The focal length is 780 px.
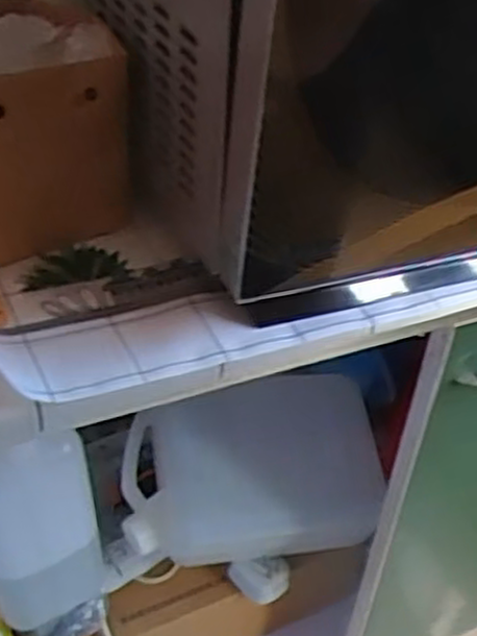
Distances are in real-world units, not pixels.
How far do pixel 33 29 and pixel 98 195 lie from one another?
0.11 metres

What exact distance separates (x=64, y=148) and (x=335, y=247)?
6.95 inches

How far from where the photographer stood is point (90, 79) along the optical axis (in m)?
0.49

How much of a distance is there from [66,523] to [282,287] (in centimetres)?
41.5

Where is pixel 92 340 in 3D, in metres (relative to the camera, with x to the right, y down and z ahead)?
(-0.085, 0.014, 0.468)

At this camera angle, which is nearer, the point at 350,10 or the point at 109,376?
the point at 109,376

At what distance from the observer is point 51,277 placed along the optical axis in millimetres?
513

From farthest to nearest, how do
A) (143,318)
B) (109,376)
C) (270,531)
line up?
(270,531) → (143,318) → (109,376)

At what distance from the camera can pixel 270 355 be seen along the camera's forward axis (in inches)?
18.93

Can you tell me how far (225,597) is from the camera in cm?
88.1

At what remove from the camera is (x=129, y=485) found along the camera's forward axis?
838 mm

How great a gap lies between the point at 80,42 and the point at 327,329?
0.23m

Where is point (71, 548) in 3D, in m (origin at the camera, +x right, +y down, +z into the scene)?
(-0.164, 0.227, 0.762)

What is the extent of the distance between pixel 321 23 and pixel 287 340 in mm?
268

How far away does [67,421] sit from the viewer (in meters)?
0.44

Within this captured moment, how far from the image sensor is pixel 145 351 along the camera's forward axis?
0.46m

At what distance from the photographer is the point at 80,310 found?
0.49m

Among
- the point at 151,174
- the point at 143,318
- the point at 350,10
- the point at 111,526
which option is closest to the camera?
the point at 143,318

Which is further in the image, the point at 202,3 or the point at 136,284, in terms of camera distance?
the point at 202,3

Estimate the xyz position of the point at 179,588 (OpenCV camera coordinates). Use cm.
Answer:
(-6.8, 31.0, 87.5)

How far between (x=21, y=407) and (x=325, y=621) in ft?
2.30

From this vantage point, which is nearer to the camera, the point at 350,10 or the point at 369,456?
the point at 350,10

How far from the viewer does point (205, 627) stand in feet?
2.93
